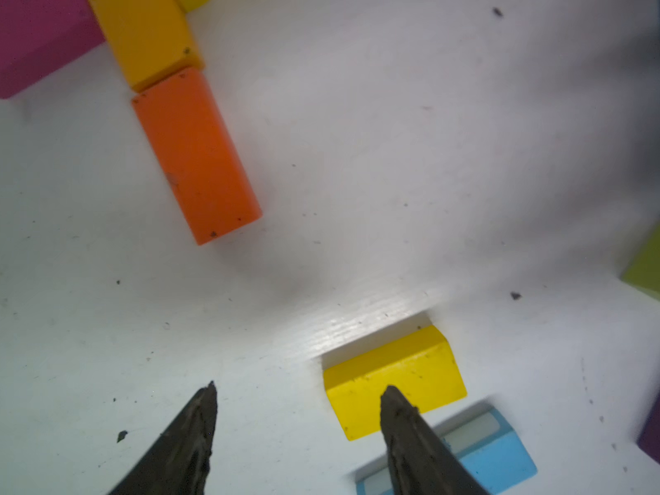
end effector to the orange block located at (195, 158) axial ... 5.3 centimeters
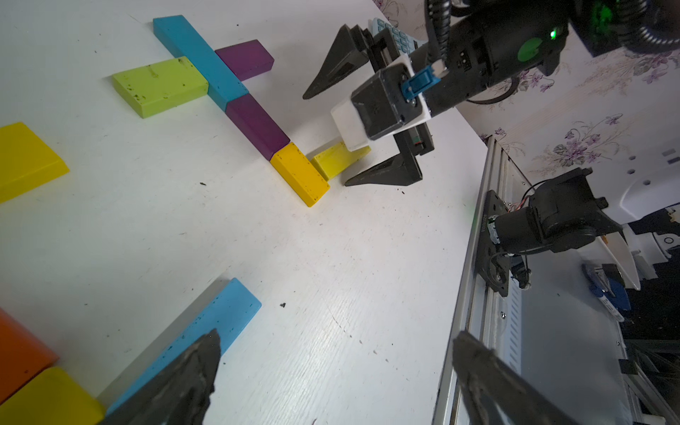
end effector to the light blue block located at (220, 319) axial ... 4.9 centimeters
